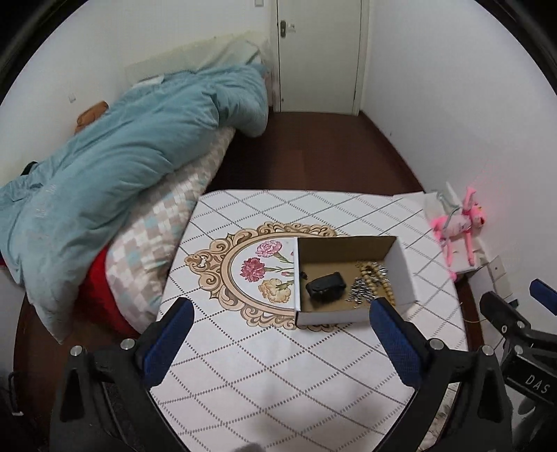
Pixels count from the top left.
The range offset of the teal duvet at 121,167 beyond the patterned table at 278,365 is 7.0 cm.
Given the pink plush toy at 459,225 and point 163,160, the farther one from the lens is the pink plush toy at 459,225.
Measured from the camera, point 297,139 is 158.0 cm away.
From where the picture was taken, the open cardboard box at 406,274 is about 28.9 cm away.
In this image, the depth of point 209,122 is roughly 54.0 cm.
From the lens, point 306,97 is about 188.5 cm away.
